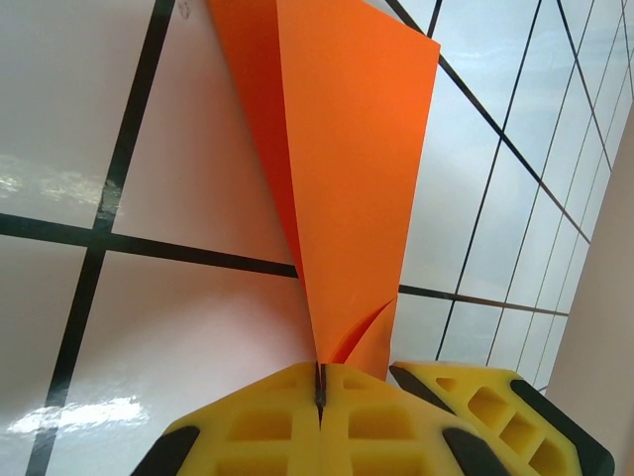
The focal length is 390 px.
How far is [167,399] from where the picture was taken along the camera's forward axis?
107mm

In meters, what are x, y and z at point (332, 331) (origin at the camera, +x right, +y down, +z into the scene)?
(0.006, 0.034, 0.145)

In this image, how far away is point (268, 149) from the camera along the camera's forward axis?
4.39 inches

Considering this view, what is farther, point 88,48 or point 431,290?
point 431,290

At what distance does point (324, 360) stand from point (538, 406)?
7.5 cm

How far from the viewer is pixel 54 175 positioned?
7.7 centimetres

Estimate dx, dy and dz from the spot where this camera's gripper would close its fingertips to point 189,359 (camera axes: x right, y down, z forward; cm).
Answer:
(-3.7, -0.1, 1.6)

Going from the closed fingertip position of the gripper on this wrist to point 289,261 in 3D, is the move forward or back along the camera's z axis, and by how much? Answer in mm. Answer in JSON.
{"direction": "forward", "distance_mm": 35}

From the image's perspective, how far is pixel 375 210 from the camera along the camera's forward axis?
0.493ft

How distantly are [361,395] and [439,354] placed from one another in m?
0.177

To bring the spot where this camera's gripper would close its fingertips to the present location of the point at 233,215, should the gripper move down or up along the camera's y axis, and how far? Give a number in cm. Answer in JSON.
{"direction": "up", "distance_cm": 4.1}

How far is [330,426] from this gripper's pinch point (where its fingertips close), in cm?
2.9

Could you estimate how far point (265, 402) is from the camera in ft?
0.237

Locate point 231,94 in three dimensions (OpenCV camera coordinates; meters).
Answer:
(-0.022, -0.038, 0.101)

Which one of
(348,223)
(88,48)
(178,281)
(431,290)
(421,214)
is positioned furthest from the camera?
(431,290)

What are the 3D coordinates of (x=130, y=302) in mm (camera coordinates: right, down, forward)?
(-45, 15, 94)

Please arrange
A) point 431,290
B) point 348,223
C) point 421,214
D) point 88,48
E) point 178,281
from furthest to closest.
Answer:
point 431,290
point 421,214
point 348,223
point 178,281
point 88,48

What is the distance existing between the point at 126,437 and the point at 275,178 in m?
0.080

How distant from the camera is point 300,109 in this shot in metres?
0.116

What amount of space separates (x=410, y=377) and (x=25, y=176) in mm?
124

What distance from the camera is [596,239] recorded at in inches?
22.21

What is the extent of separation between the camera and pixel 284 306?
0.432 feet

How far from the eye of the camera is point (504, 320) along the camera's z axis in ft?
1.034

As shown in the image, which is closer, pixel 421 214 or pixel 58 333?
pixel 58 333

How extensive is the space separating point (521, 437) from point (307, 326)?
0.261 feet
